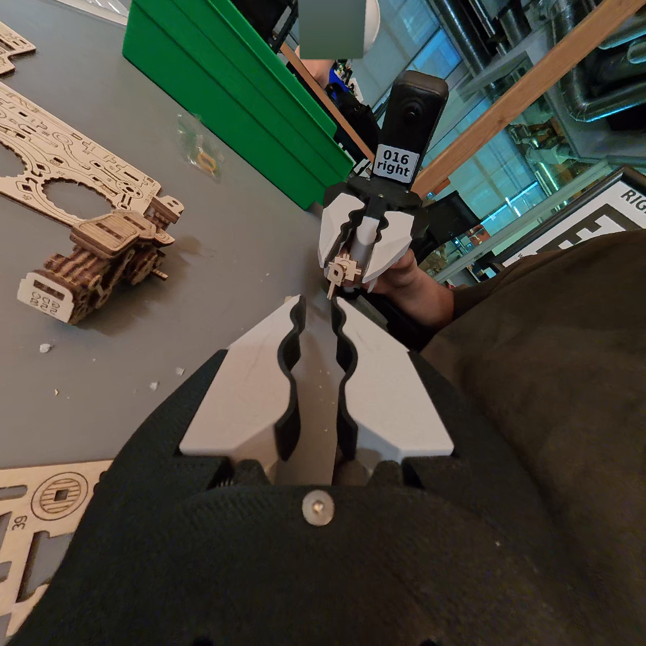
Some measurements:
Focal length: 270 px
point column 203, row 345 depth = 170 mm
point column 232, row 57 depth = 298 mm
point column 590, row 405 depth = 189 mm
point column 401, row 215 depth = 230 mm
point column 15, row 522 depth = 84 mm
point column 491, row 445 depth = 65 mm
